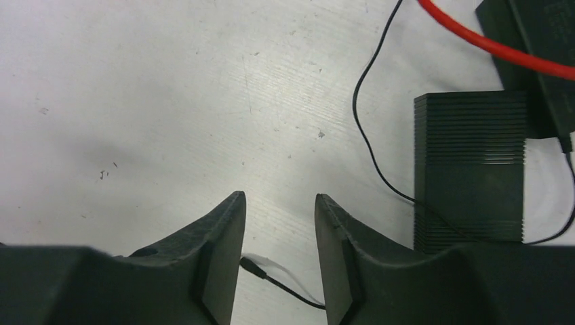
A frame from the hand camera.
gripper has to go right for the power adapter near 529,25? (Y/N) Y.
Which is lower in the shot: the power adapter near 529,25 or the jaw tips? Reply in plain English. The jaw tips are lower in the shot.
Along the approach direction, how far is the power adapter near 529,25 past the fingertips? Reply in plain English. Still 4.0 in.
